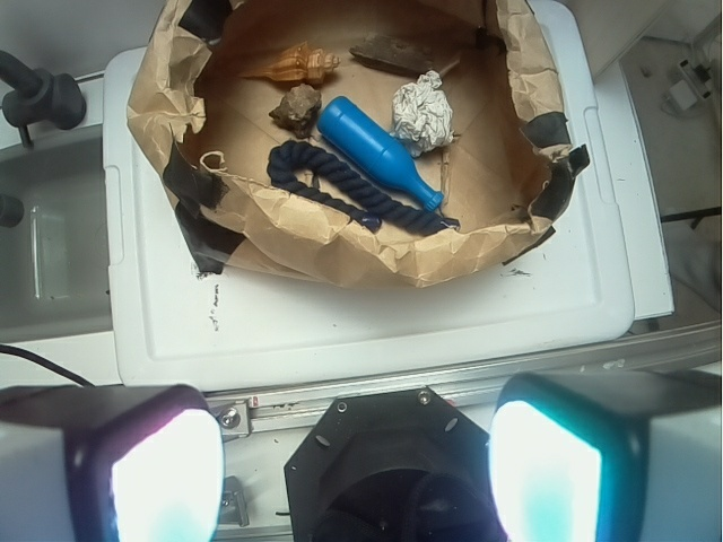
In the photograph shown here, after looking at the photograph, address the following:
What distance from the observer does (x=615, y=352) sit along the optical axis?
11.53 inches

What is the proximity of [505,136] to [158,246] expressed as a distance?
29.7 cm

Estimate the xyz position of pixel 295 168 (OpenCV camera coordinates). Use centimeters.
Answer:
(-3.8, -8.4, 29.0)

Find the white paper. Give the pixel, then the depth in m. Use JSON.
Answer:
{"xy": [423, 110], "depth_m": 0.270}

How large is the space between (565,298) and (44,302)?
453 millimetres

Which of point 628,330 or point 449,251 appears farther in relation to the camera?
point 628,330

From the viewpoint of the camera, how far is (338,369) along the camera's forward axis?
11.49 inches

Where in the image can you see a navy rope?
(339, 186)

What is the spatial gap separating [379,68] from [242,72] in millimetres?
114

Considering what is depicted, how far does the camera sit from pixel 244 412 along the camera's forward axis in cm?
29.0

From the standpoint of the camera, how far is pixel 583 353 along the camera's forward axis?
0.960 feet

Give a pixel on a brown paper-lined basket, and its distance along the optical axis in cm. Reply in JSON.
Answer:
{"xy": [339, 243], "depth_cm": 18.6}

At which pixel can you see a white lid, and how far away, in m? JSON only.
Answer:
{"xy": [373, 316], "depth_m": 0.293}

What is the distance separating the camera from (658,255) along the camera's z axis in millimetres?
294

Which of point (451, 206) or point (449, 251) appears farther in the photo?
point (451, 206)

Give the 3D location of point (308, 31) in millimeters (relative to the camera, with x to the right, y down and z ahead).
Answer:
(-28, -202, 297)

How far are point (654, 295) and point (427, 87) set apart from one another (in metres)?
0.252

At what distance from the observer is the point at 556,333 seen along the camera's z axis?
290 millimetres

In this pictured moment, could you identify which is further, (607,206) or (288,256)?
(607,206)

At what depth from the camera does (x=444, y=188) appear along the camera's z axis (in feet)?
0.973

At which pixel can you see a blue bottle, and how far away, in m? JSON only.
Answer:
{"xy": [379, 150], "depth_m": 0.277}

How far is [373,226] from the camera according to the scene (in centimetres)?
29.2
